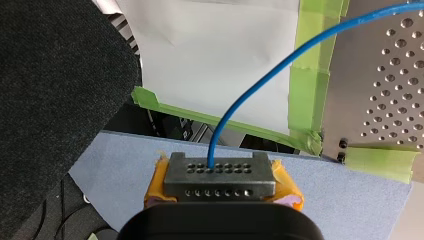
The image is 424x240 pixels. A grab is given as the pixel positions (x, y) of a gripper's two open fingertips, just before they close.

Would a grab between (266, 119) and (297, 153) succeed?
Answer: No

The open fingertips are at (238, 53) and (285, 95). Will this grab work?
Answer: Yes

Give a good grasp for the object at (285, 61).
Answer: [[251, 50], [285, 90]]

